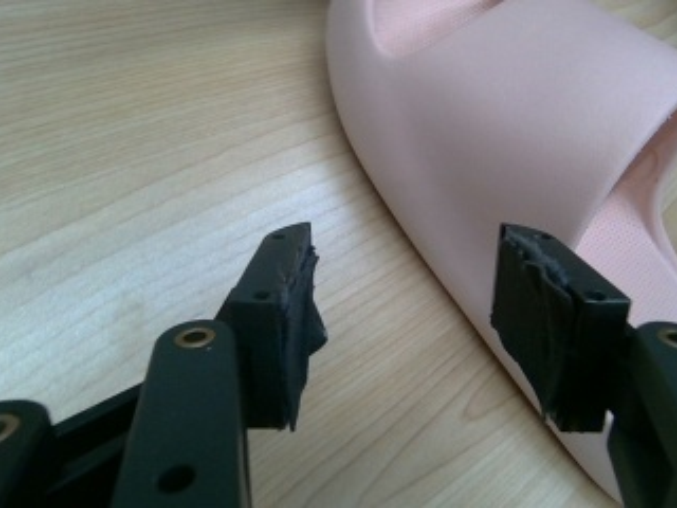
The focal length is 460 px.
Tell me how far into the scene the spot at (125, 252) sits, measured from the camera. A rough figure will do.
About 15 cm
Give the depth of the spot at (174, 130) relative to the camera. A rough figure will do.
About 16 cm
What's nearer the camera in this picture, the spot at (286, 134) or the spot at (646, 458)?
The spot at (646, 458)
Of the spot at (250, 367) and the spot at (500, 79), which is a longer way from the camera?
The spot at (500, 79)
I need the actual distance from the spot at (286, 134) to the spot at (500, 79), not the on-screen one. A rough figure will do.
About 8 cm
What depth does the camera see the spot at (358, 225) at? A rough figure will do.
About 17 cm
